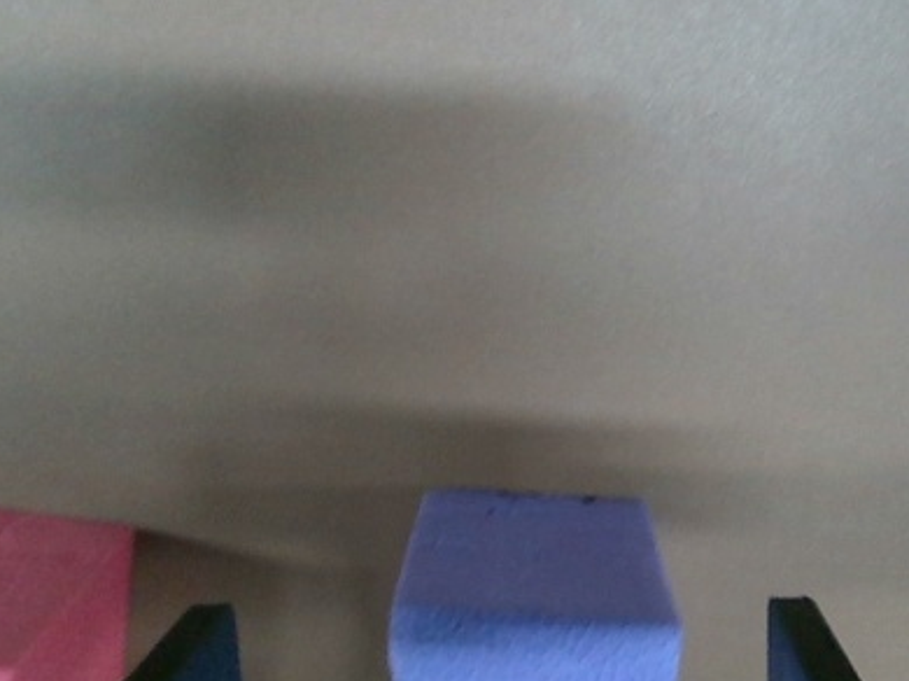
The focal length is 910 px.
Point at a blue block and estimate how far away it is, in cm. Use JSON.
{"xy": [537, 642], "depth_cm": 17.3}
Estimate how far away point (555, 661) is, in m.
0.173
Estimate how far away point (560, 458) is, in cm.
23.2
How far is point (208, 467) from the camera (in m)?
0.230
